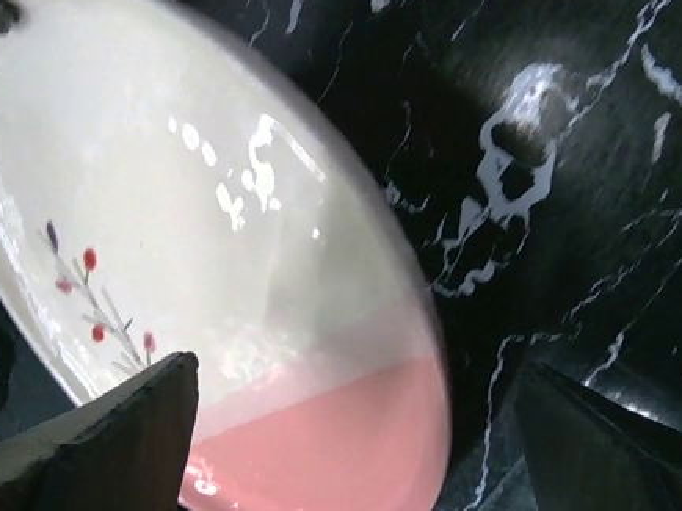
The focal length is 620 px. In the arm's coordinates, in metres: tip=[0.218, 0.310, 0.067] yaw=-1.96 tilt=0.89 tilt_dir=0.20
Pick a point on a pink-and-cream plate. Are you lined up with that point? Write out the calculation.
Pink-and-cream plate: at (162, 202)
Spot straight below the gripper: (450, 329)
Error right in the picture ~ -0.068 m
Error up in the picture ~ 0.040 m
Picture right, in the arm's axes = (cos(yaw), sin(yaw)) = (cos(-1.96), sin(-1.96)) = (-0.379, -0.925)
Picture up, in the arm's axes = (-sin(yaw), cos(yaw)) = (0.925, -0.379)
Move = error right * picture right + error up * picture up = -0.068 * (-0.379, -0.925) + 0.040 * (0.925, -0.379) = (0.063, 0.048) m
Target = tip + move = (0.218, 0.310) + (0.063, 0.048) = (0.281, 0.358) m
Distance to move = sqrt(0.063**2 + 0.048**2) = 0.079 m
Lined up (within 0.02 m)? 0.079 >= 0.02, so no
